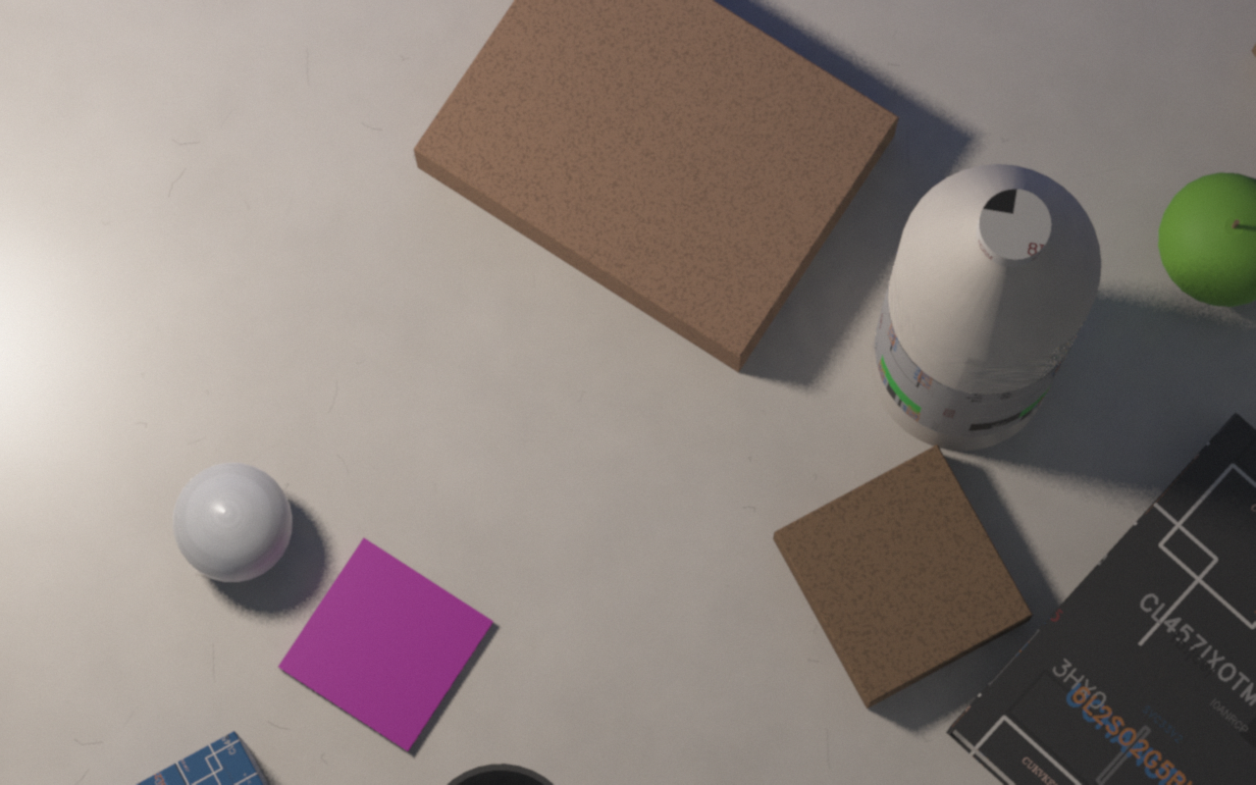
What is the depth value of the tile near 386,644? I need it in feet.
About 7 ft
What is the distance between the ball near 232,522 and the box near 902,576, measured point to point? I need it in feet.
About 1 ft
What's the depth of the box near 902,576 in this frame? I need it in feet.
About 7 ft
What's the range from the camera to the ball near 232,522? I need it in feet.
About 7 ft
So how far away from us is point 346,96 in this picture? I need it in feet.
About 7 ft
